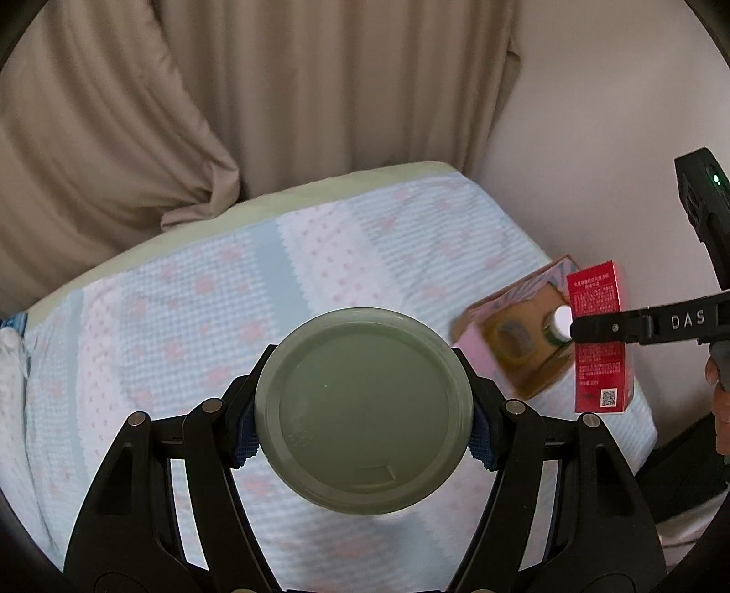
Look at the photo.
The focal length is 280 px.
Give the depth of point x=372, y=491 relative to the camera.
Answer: It's 72 mm away.
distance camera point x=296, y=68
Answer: Its depth is about 502 mm.
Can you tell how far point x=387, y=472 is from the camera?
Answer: 76 mm from the camera.
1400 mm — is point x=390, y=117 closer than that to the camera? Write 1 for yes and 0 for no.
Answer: 1
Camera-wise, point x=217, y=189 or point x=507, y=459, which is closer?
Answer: Point x=507, y=459 is closer.
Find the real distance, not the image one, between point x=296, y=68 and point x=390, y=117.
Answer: It comes to 322 mm.
